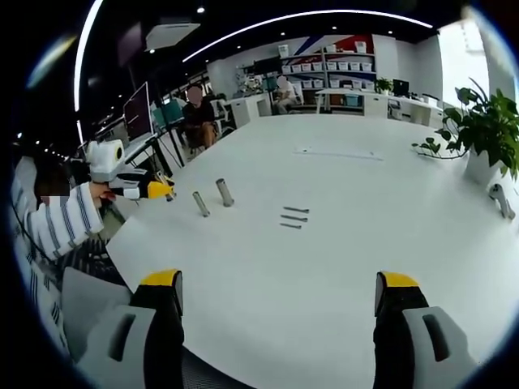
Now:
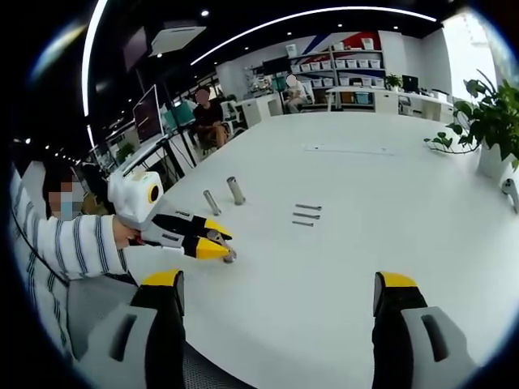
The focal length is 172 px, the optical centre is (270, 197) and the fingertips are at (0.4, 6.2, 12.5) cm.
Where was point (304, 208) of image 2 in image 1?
[291, 210]
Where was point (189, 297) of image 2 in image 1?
[183, 299]
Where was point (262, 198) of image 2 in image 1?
[250, 199]
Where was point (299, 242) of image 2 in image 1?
[288, 244]
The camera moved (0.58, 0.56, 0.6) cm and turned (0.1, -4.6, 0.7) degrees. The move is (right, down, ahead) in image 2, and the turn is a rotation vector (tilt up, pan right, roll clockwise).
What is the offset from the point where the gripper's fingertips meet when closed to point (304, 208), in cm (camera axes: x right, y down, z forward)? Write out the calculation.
Match in image 1: (291, 210)
Lens distortion: small
With the camera's turn undone = (291, 210) rotated by (-0.1, 4.6, -0.7) degrees = (305, 210)
Disparity in y = 210 - 208 = 2 px, too small to triangulate
Depth ≈ 32.4 cm
Right of the camera = (x - centre x) · depth / focal length = (304 - 270) · 32.4 / 172 = 6.4 cm
Down from the camera = (y - centre y) · depth / focal length = (208 - 197) · 32.4 / 172 = 2.1 cm
Offset = (right, down, depth) - fingertips = (6.4, 2.1, 32.4) - (0.4, 6.2, 12.5) = (6.0, -4.1, 19.9) cm
Between the fingers? no
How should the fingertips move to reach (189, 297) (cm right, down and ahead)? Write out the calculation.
Match in image 1: (183, 299)
Lens distortion: too large to triangulate
Depth ≈ 21.8 cm
Right of the camera ≈ -13.0 cm
Down from the camera ≈ 16.0 cm
Offset = (right, down, depth) - fingertips = (-13.0, 16.0, 21.8) - (0.4, 6.2, 12.5) = (-13.4, 9.8, 9.3) cm
Between the fingers? no
